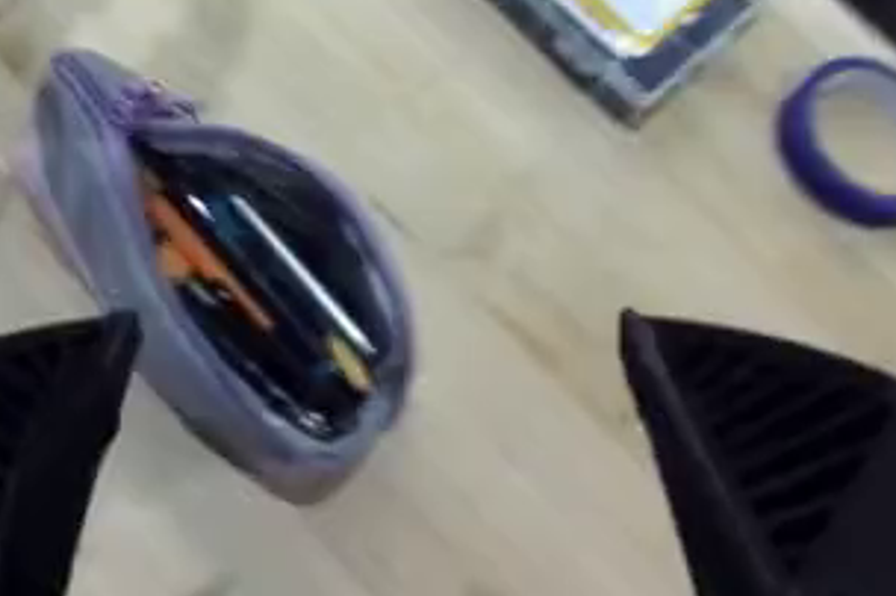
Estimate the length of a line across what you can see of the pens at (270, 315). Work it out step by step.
Physical size ≈ 14.6 cm
Endpoints: (135, 141), (345, 411)
Size in pixels = √((345 - 135)² + (411 - 141)²) = 342 px
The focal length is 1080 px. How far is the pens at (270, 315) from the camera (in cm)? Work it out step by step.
Distance = focal length · physical size / size in pixels = 1080 · 14.6 / 342 = 46.1 cm
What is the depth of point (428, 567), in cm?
47.7
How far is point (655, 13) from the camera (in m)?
0.576
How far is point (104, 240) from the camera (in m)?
0.440
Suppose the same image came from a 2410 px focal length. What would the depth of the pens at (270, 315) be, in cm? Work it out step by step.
Distance = focal length · physical size / size in pixels = 2410 · 14.6 / 342 = 102.9 cm
